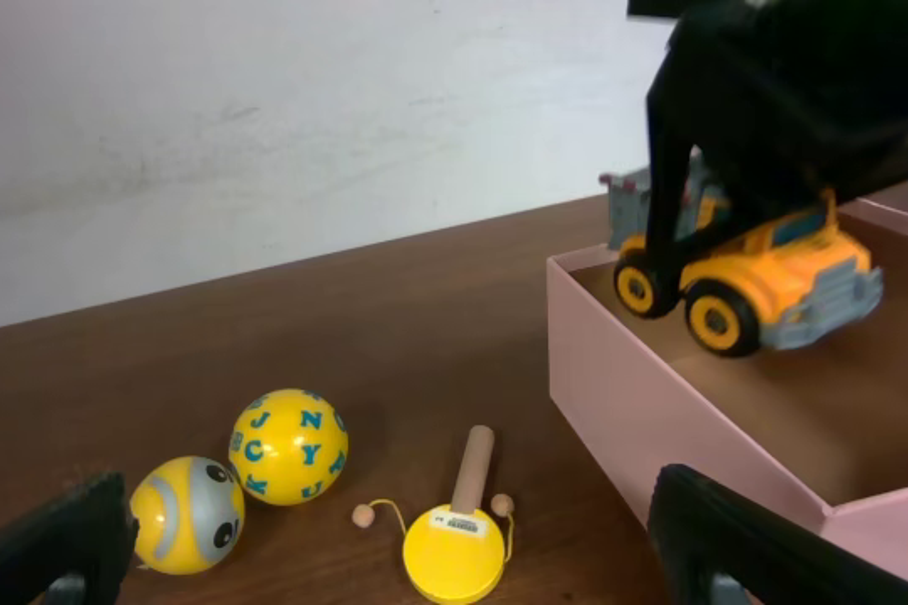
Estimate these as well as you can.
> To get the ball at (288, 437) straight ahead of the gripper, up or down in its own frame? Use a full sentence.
To aim directly at the ball at (288, 437), the end effector must shift, in its own frame, down.
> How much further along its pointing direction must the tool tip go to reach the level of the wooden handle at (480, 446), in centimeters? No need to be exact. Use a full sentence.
The remaining forward travel before the fingers are even with the wooden handle at (480, 446) is 17 cm.
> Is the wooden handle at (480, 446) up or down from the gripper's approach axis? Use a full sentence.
To aim directly at the wooden handle at (480, 446), the end effector must shift, in its own frame, down.
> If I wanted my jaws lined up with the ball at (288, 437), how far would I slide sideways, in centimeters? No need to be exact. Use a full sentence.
The TCP must translate sideways to align with the ball at (288, 437), by 6 cm to the left.
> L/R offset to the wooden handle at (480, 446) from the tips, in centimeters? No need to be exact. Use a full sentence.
The side-to-side move that centers the gripper on the wooden handle at (480, 446) is 5 cm to the right.
